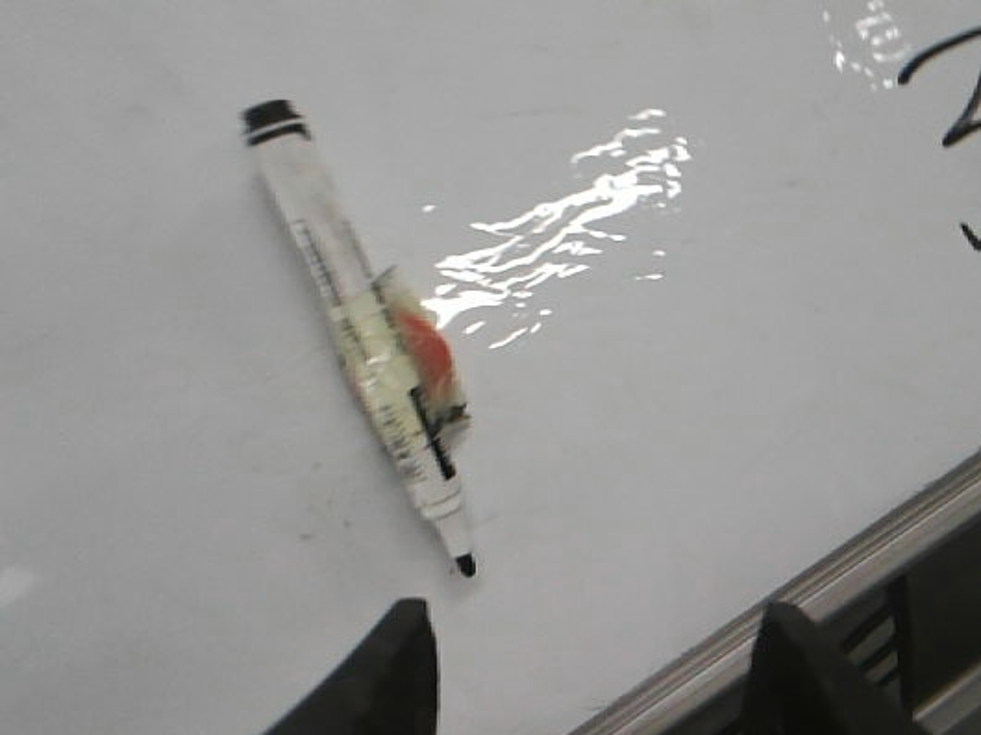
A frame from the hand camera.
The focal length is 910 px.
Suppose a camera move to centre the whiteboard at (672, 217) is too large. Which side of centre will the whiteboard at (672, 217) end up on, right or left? left
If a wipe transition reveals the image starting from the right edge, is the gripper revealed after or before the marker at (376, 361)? before
